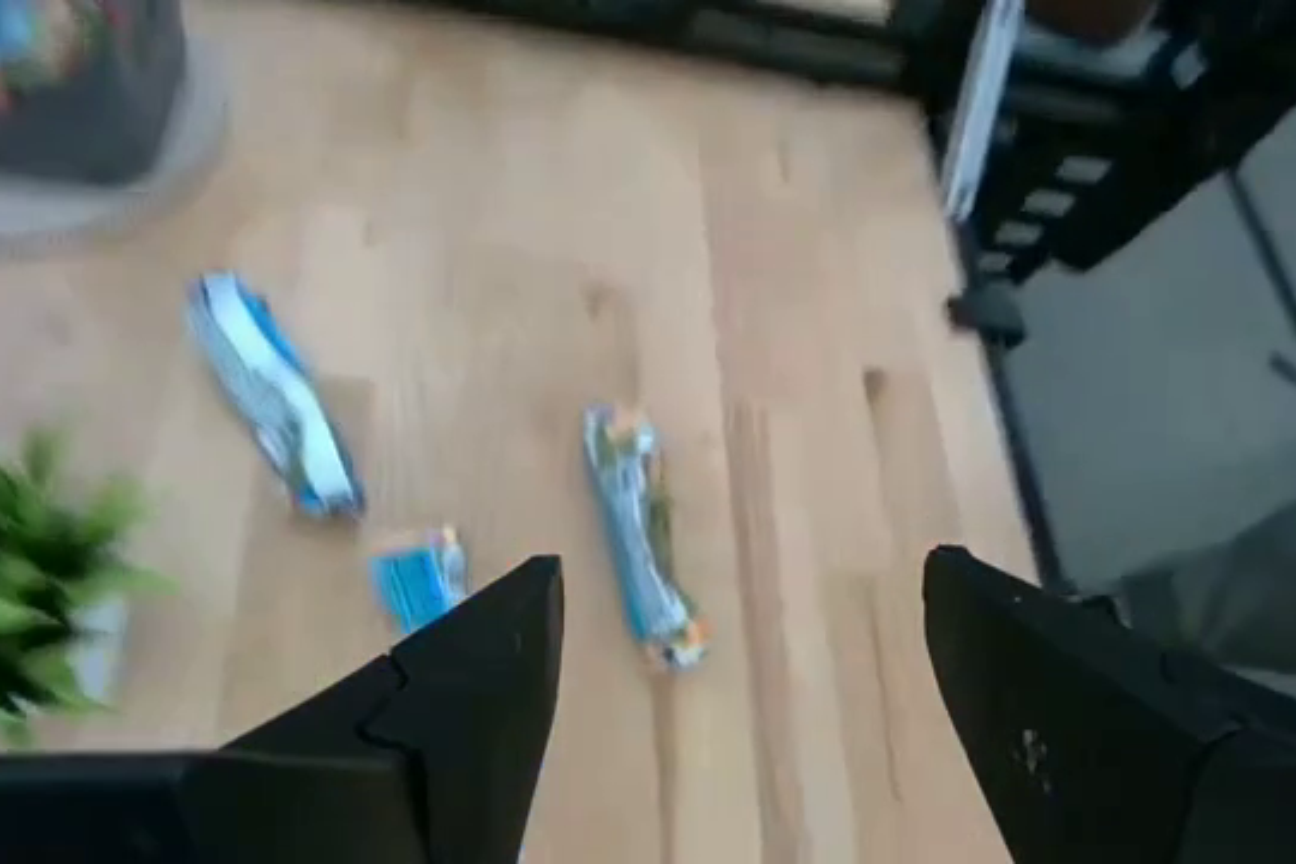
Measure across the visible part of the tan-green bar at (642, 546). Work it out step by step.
Actual span ~ 13.8 cm
Opposite edges: (611, 405), (669, 665)
Span in pixels = sqrt((669 - 611)**2 + (665 - 405)**2) = 266 px
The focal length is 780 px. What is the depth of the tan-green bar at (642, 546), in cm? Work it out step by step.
Depth = focal length * actual span / span in pixels = 780 * 13.8 / 266 = 40.5 cm
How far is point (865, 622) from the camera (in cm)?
40.9
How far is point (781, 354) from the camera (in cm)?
47.2
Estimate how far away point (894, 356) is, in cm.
49.5
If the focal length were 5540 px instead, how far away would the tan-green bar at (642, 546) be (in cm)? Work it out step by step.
Depth = focal length * actual span / span in pixels = 5540 * 13.8 / 266 = 287.4 cm
